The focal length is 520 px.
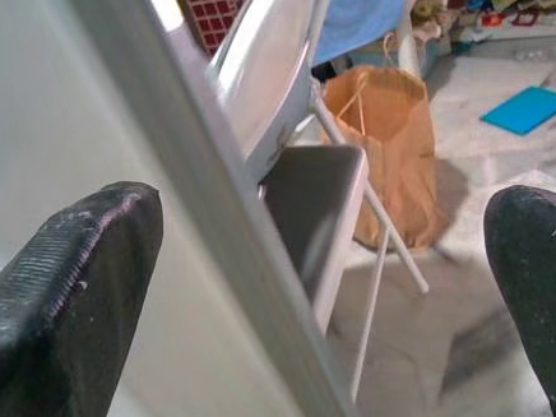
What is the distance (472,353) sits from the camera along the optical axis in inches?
35.38

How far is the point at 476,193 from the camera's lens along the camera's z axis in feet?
3.819

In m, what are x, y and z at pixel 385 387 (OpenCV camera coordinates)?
(0.186, 0.306, 0.903)

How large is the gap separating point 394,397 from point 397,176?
405 millimetres

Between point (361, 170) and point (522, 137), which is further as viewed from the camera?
point (522, 137)

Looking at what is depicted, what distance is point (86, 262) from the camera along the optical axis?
0.226ft

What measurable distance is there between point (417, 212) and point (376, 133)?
20.1cm

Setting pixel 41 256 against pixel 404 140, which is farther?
pixel 404 140

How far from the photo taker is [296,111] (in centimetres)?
79.0

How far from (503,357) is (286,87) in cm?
58.8

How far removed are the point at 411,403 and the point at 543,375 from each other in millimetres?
862

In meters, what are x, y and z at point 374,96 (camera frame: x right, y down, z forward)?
(0.213, -0.249, 1.126)

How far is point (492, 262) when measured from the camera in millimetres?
102

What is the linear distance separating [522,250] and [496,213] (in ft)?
0.047

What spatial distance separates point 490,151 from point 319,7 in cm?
73.7

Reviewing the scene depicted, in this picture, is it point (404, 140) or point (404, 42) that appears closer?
point (404, 140)

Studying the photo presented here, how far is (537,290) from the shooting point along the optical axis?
0.084 meters

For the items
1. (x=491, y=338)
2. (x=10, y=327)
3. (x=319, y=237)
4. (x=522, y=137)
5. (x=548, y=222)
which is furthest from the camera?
(x=522, y=137)

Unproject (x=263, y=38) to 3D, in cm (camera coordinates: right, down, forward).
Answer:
(-1.3, -15.0, 44.9)

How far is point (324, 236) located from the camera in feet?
2.211

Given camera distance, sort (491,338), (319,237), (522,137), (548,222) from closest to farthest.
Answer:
1. (548,222)
2. (319,237)
3. (491,338)
4. (522,137)

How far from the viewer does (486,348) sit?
2.941 feet

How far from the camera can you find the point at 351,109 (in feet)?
3.699
